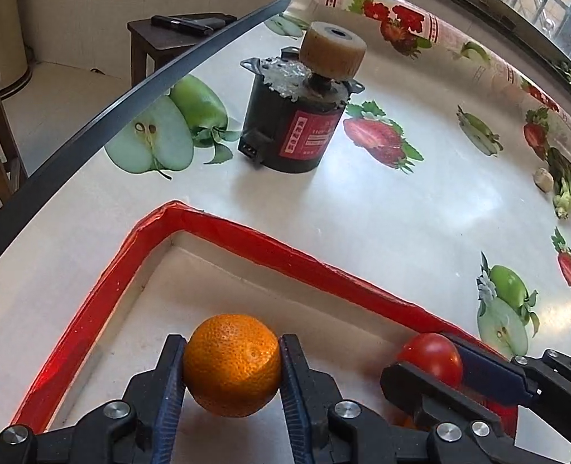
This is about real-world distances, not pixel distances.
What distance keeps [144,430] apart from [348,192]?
191mm

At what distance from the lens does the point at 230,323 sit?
10.7 cm

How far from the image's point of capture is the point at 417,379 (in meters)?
0.115

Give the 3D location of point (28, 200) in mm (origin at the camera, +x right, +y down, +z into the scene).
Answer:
(-126, -18, 135)

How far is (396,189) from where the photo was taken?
9.58 inches

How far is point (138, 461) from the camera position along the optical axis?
2.26 inches

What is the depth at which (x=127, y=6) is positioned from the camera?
113.7 centimetres

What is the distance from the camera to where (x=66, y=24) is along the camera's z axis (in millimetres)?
1213

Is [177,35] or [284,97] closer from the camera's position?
[284,97]

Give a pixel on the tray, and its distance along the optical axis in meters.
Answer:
[158,230], 0.138 meters

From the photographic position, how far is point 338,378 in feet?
0.481

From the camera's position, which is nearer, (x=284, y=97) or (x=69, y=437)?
(x=69, y=437)

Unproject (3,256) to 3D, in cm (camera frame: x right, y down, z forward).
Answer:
(-11.6, 0.8, 10.7)

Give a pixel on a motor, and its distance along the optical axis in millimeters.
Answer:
(297, 112), 183 millimeters

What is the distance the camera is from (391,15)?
323mm

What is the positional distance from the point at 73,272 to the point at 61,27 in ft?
5.990

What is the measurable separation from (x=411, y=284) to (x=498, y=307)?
0.277ft

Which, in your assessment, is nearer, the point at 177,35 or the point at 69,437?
the point at 69,437
